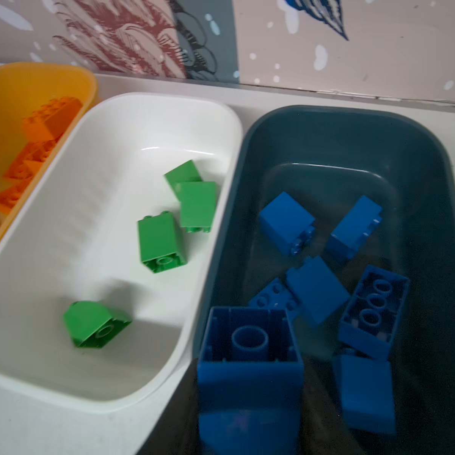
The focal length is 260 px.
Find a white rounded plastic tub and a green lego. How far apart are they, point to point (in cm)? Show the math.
White rounded plastic tub: at (65, 256), depth: about 23.9 cm
Green lego: at (93, 321), depth: about 19.5 cm
Offset in the image plane: about 6.7 cm
Depth offset = 23.9 - 19.5 = 4.4 cm
Total distance = sqrt(offset in the image plane^2 + depth offset^2) = sqrt(6.7^2 + 4.4^2) = 8.0 cm
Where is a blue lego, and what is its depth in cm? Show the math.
Pixel: (287, 222)
Edge pixels: (267, 205), (307, 244)
Size in pixels = sqrt((307 - 267)^2 + (244 - 205)^2) = 56 px
Physical size: about 4.8 cm
Distance from the camera = focal length * physical size / size in pixels = 260 * 4.8 / 56 = 22.3 cm
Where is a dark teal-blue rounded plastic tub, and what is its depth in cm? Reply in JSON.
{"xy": [330, 155], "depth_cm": 26.3}
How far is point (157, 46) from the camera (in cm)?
37.5
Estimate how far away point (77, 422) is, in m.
0.198
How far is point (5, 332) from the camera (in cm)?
18.7
